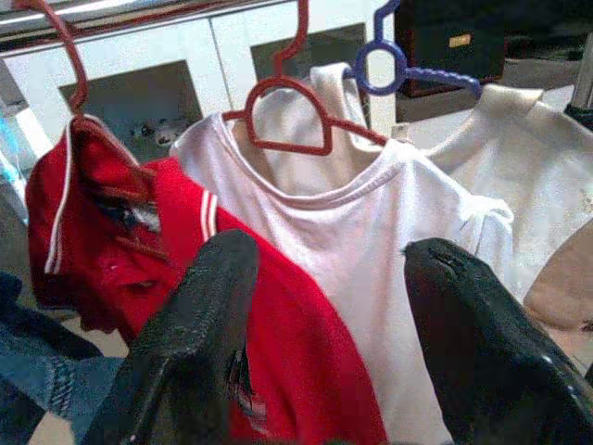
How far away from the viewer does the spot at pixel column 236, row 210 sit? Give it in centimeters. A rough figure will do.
37 centimeters.

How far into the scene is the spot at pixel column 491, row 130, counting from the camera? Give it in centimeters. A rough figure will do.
28 centimeters.

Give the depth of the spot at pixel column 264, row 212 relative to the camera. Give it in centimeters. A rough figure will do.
35 centimeters.

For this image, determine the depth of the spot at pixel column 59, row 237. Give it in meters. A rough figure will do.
0.29 meters.

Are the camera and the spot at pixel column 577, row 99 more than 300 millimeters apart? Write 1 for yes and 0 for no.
1

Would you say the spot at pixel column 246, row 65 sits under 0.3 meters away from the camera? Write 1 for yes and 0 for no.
0

